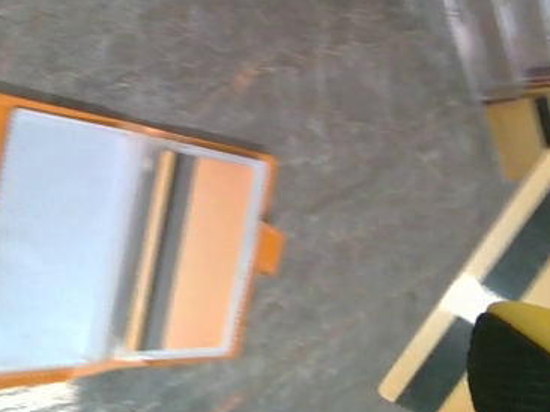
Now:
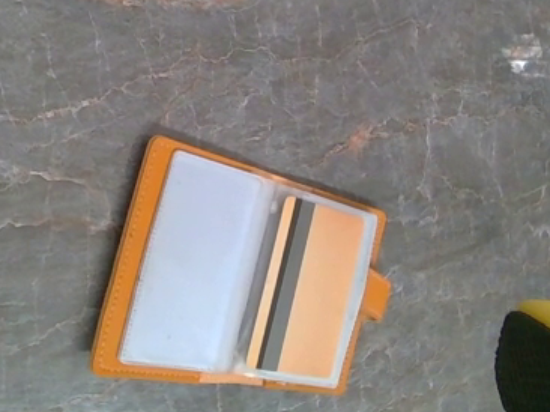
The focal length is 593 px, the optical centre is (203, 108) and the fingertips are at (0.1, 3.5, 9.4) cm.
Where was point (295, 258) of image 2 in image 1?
[176, 220]
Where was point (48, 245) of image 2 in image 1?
out of view
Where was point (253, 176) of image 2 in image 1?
[119, 132]
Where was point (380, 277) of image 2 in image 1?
[272, 228]
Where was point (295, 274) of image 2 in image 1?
[177, 238]
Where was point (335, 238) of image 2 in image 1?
[222, 192]
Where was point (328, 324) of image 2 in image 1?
[217, 287]
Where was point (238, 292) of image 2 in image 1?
[110, 269]
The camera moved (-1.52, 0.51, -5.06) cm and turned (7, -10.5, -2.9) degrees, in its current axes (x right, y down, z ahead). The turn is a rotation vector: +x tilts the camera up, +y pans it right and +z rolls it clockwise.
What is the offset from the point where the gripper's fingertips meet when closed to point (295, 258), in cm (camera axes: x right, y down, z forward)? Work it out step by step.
In image 1: (176, 220)
Lens distortion: small
Corrected for the turn = (176, 220) rotated by (-7, 10.5, 2.9) degrees = (278, 300)
Shift in y = 300 - 258 = 42 px
Pixels from centre = 300 - 108 = 192 px
Depth = (focal length * move down - pixels from centre * move ahead) / shift = (593 * 0.51 - 192 * (-5.06)) / 42 = (302.43 - (-971.52)) / 42 = 1273.95 / 42 = 30.3 cm
Right of the camera = (x - centre x) * depth / focal length = (295 - 203) * 30.3 / 593 = 4.7 cm
Down from the camera = (y - centre y) * depth / focal length = (258 - 108) * 30.3 / 593 = 7.7 cm
Offset = (right, down, depth) - fingertips = (4.7, 7.7, 30.3) - (0.1, 3.5, 9.4) = (4.6, 4.2, 20.9) cm
Between the fingers? no
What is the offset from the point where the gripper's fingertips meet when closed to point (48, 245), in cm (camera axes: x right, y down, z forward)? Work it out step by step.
In image 1: out of view, so can't triangulate
Estimated depth ≈ 24.7 cm
Right of the camera = (x - centre x) * depth / focal length = (48 - 203) * 24.7 / 593 = -6.5 cm
Down from the camera = (y - centre y) * depth / focal length = (245 - 108) * 24.7 / 593 = 5.7 cm
Offset = (right, down, depth) - fingertips = (-6.5, 5.7, 24.7) - (0.1, 3.5, 9.4) = (-6.6, 2.2, 15.3) cm
Between the fingers? no
